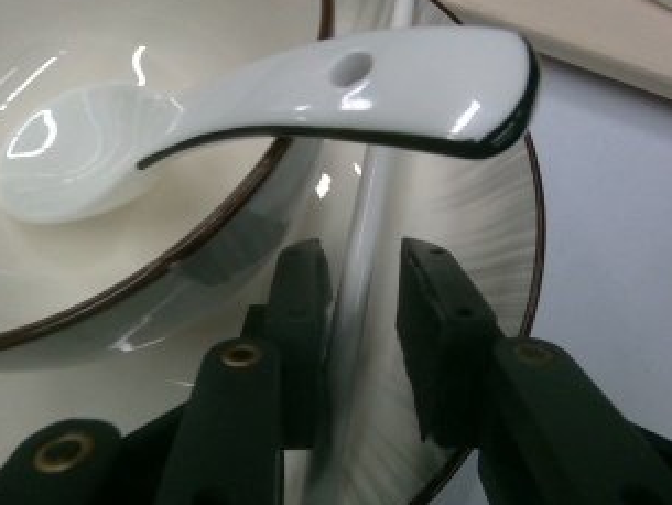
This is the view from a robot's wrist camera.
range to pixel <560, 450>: 5.4 cm
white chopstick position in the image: <355, 283>
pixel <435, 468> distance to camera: 7.9 cm
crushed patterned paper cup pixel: no crushed patterned paper cup in view
